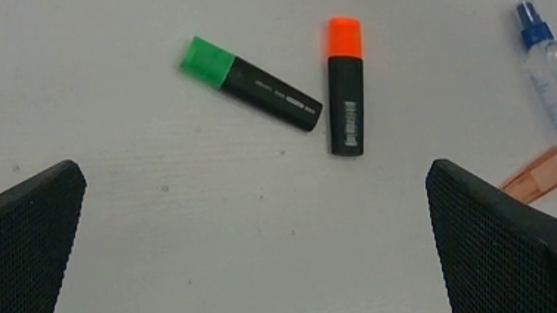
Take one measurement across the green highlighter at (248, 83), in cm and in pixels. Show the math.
True size ≈ 10.3 cm
Opposite edges: (186, 52), (318, 118)
Size in the image = √((318 - 186)² + (118 - 52)²) = 148 px
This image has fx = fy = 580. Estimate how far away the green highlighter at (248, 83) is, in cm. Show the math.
Distance from the camera = focal length · true size / size in the image = 580 · 10.3 / 148 = 40.4 cm
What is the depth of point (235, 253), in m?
0.376
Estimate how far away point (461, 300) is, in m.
0.125
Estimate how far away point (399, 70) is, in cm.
45.5
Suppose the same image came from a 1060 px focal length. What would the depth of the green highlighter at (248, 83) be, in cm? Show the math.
Distance from the camera = focal length · true size / size in the image = 1060 · 10.3 / 148 = 73.8 cm
